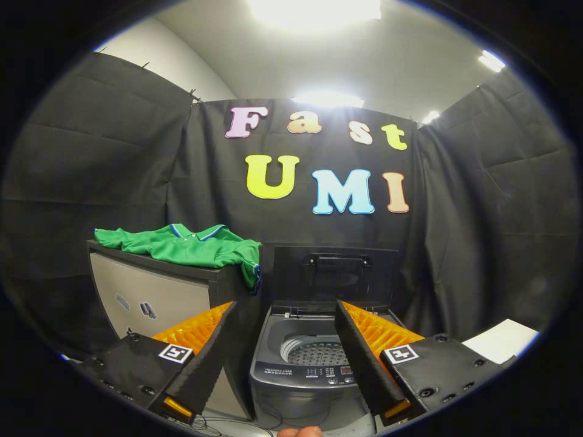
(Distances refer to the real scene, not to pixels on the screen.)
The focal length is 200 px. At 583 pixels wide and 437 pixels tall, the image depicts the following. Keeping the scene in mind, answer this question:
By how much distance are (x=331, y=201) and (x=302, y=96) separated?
224.4cm

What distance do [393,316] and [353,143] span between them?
1.139 meters

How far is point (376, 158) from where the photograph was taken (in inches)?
44.26

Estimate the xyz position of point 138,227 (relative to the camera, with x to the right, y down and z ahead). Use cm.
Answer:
(-83.4, 5.4, 81.6)

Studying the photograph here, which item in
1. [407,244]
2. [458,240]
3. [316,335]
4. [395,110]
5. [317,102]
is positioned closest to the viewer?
[316,335]

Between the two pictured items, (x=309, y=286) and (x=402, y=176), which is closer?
(x=309, y=286)

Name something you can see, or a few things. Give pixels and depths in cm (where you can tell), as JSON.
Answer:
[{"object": "dark cabinet", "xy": [160, 291], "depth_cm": 24.5}, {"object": "single green polo shirt", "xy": [190, 246], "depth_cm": 34.5}, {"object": "washing machine", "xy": [302, 364]}]

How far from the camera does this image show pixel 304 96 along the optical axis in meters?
2.290

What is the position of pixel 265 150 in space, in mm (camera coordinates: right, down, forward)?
(-165, -485, 1147)

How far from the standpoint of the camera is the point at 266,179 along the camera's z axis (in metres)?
1.125

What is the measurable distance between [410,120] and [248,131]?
1.292 meters

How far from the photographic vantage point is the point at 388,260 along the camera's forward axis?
491 millimetres

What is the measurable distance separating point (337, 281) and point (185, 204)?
0.954m

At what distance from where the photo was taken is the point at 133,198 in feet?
2.600

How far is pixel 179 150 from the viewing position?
105.0cm

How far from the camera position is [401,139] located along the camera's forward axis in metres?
1.147

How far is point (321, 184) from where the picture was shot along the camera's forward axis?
3.645 ft

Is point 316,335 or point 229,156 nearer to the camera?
point 316,335
